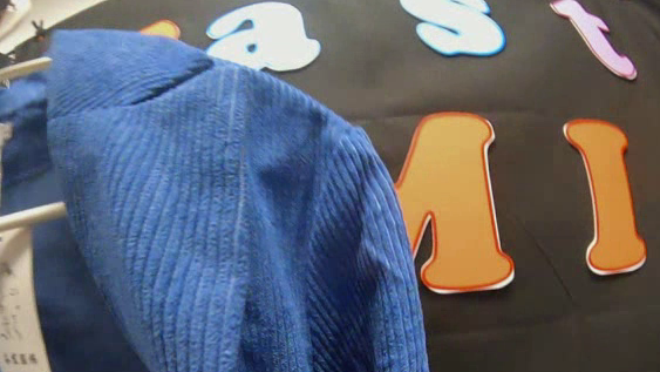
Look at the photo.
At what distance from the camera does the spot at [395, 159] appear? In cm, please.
61.8

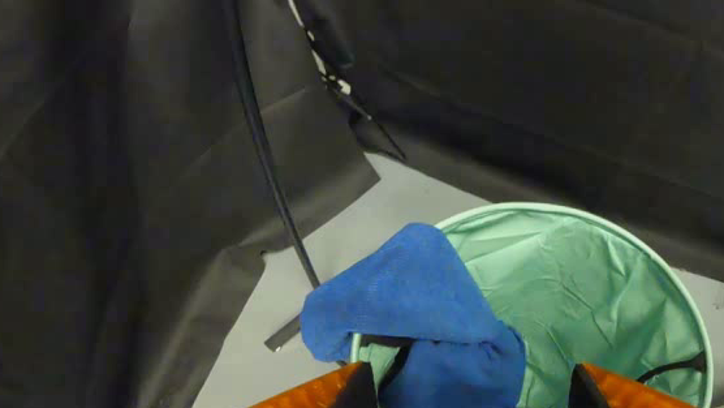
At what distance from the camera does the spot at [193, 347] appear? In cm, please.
86.9

